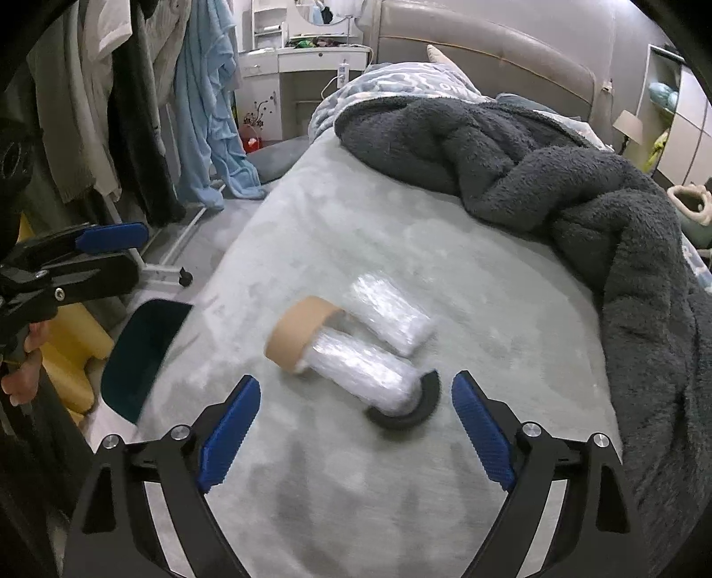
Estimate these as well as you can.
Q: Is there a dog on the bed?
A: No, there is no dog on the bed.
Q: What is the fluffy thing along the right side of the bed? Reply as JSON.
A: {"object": "dark grey blanket"}
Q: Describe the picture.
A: A gripper with blue-padded jaws is held over a bed in a bedroom, where a roll of brown tape, a black ring-shaped item and two clear plastic-wrapped items lie on a pale sheet, with clothes hanging on the left and a dark grey blanket on the right.
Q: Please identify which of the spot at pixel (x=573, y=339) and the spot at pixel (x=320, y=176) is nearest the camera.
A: The spot at pixel (x=573, y=339)
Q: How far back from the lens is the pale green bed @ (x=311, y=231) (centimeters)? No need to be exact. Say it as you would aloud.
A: Twenty-seven centimetres
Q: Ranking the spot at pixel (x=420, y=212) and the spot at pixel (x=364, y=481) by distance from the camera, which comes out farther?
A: The spot at pixel (x=420, y=212)
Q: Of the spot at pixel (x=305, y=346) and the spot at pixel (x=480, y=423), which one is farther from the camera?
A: The spot at pixel (x=305, y=346)
